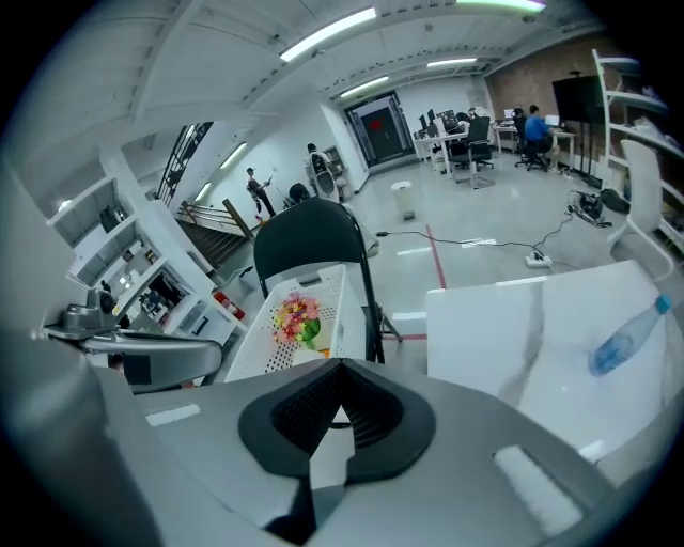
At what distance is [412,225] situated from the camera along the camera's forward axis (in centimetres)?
162.3

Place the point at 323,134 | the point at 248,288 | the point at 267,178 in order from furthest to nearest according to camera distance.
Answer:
the point at 267,178, the point at 323,134, the point at 248,288

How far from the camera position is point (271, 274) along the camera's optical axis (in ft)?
1.86

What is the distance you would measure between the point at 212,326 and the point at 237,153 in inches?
196.95

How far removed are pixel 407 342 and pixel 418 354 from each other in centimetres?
8.6

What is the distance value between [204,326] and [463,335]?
64.89 inches

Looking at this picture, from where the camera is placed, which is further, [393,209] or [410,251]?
[393,209]

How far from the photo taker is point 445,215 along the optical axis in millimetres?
1523

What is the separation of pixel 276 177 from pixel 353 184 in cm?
216.4

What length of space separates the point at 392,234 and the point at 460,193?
4.126 feet

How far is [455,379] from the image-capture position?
0.27 m

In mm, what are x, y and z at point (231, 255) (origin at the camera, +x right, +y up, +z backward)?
(-2883, 570, -3701)

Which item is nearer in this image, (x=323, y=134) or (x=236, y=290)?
(x=236, y=290)

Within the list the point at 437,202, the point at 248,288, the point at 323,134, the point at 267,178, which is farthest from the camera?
the point at 267,178

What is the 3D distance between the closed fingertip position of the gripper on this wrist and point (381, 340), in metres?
0.38

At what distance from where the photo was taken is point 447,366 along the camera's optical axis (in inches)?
11.60

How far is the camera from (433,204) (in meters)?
1.81

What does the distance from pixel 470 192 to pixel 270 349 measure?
265.2 cm

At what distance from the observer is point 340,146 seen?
3123 mm

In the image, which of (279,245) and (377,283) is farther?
(377,283)

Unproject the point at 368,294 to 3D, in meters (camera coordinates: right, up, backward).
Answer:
(0.068, -0.044, -0.419)

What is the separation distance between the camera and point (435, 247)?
123.0 centimetres

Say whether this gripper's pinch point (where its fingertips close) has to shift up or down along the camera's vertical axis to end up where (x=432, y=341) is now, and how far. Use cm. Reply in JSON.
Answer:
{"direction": "down", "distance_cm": 10.4}

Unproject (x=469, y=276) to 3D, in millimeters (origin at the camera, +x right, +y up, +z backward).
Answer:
(829, 10, -893)

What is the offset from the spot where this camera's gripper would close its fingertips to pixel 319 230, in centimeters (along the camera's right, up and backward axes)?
(-5.8, 18.5, -32.8)

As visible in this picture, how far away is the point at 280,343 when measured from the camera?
444 mm

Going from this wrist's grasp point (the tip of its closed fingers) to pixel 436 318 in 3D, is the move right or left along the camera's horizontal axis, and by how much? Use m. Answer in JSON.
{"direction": "right", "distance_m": 0.260}
